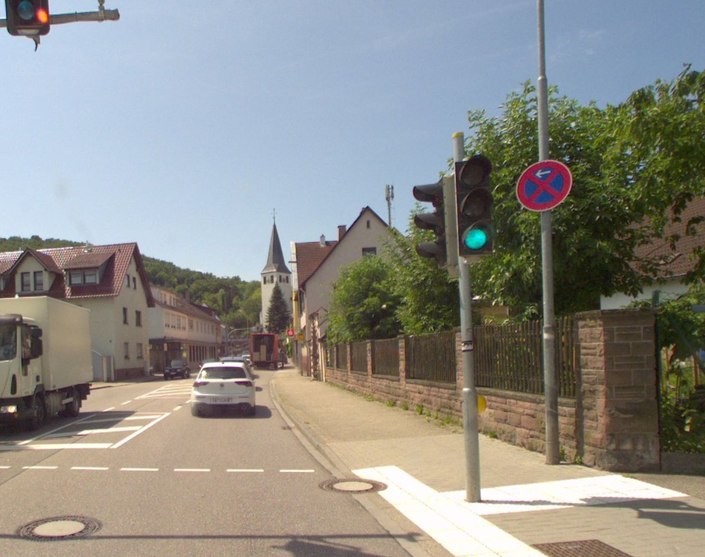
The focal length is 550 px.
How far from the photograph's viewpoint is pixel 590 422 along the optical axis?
23.1 feet

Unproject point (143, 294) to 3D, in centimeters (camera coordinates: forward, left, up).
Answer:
(4863, 1951, -128)

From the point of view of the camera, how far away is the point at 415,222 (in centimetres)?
622

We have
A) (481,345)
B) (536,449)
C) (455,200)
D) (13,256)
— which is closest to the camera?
(455,200)

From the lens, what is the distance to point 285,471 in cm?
703

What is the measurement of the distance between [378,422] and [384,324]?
32.8ft

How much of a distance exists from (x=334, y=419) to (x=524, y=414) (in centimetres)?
511

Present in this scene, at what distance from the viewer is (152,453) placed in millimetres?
8189

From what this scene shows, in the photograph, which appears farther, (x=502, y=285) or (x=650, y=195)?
(x=502, y=285)

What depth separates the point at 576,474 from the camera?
6575mm

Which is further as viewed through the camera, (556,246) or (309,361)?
(309,361)

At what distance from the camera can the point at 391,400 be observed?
14848 mm

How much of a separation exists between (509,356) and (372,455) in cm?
267

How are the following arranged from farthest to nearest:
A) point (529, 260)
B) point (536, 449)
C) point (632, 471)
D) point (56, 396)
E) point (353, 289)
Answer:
point (353, 289) > point (56, 396) > point (529, 260) > point (536, 449) > point (632, 471)

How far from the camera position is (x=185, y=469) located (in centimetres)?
703

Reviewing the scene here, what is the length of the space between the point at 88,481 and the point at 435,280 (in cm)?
936

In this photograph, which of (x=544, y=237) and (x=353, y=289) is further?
(x=353, y=289)

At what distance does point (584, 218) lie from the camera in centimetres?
851

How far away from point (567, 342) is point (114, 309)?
39.6 meters

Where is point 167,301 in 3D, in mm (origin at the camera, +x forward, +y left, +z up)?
(59654, 20977, -2355)

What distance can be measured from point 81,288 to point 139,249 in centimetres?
703

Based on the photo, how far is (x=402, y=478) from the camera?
6710 millimetres

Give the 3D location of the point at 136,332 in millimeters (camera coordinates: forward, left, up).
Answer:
(45741, 19101, -4545)
